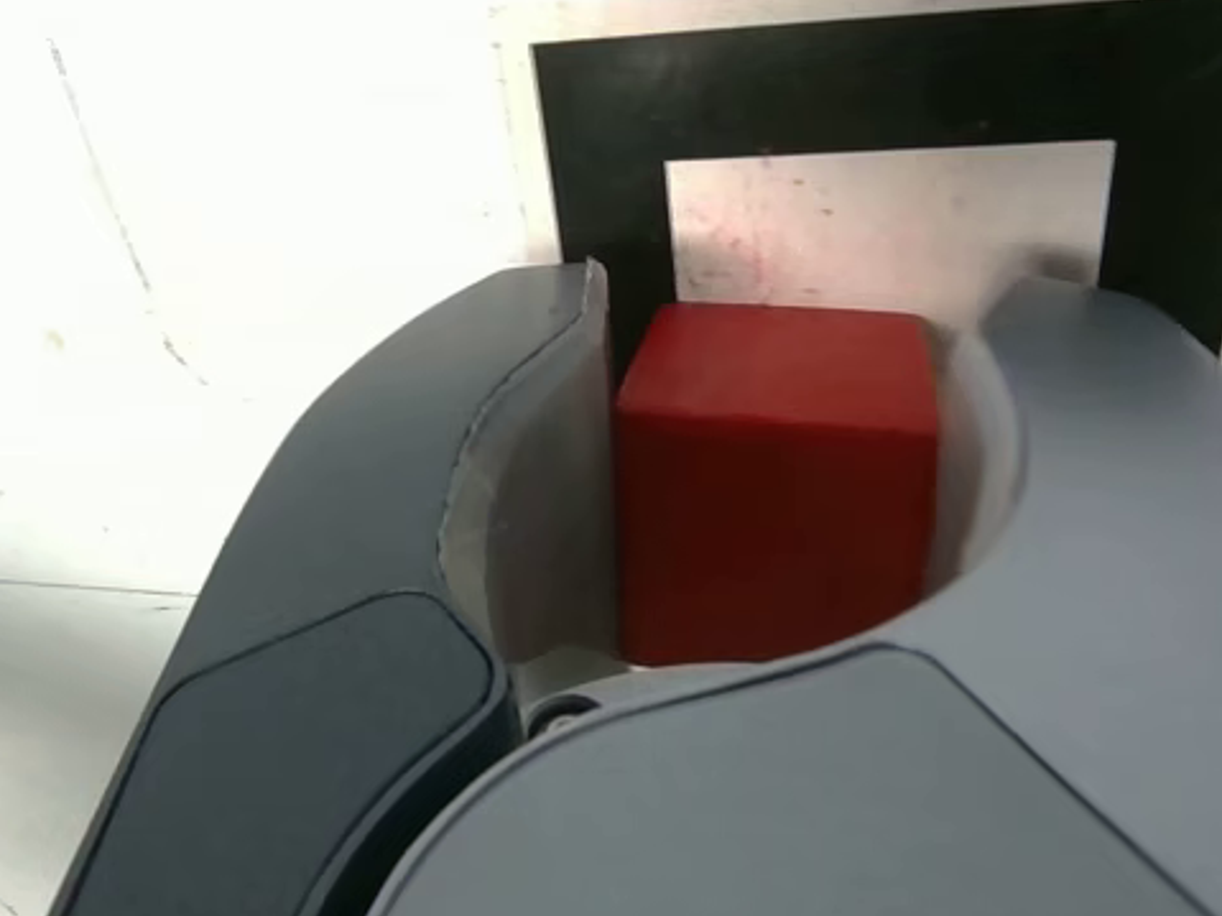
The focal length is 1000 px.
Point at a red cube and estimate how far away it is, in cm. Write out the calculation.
Position in the image: (776, 429)
Endpoints: (618, 484), (934, 484)
Span in pixels = 934 - 618 = 316 px
True span ≈ 3.9 cm
Distance from the camera = focal length × true span / span in pixels = 1000 × 3.9 / 316 = 12.3 cm
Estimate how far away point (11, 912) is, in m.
0.309
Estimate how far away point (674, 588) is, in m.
0.133
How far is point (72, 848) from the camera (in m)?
0.283
